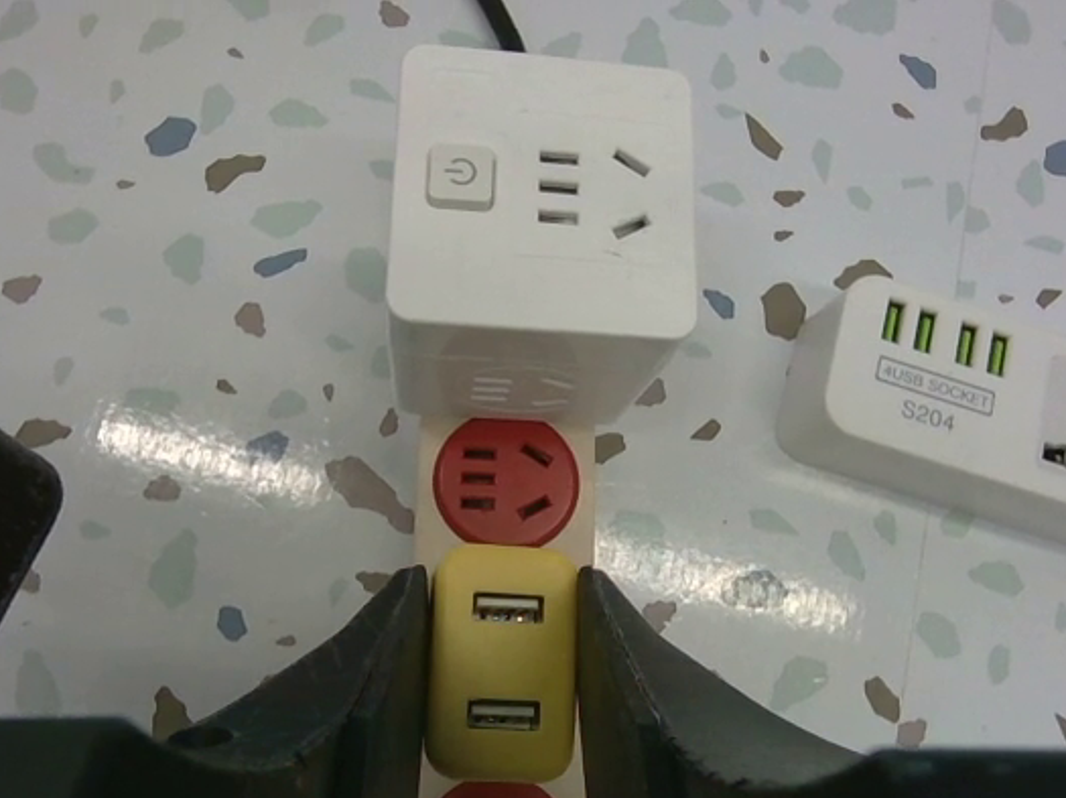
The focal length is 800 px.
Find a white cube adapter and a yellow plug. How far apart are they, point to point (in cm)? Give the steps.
White cube adapter: pixel (541, 291), depth ≈ 14.7 cm
Yellow plug: pixel (500, 717), depth ≈ 12.9 cm
Gap across the image ≈ 7.4 cm
Depth gap = 14.7 − 12.9 = 1.8 cm
Total distance = √(gap across the image² + depth gap²) = √(7.4² + 1.8²) = 7.6 cm
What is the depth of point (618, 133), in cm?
15.5
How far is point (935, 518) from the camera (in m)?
0.241
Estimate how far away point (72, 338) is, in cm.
22.8
